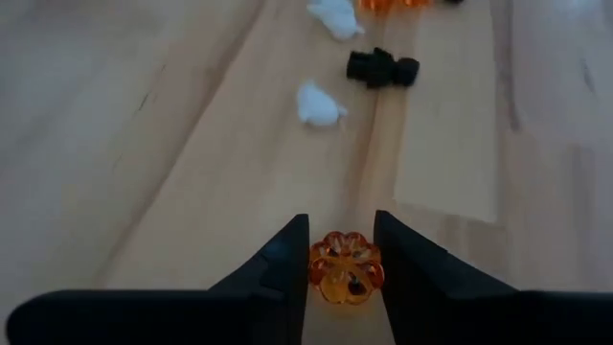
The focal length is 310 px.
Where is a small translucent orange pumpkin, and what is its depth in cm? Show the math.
Location: (345, 268)
Opposite edges: (347, 233), (347, 303)
Apparent size = 303 − 233 = 70 px
Real size ≈ 2.0 cm
Distance from the camera = focal length × real size ÷ apparent size = 310 × 2.0 ÷ 70 = 8.9 cm
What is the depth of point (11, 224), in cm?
12.0
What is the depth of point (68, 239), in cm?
11.7
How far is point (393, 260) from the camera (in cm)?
8.2
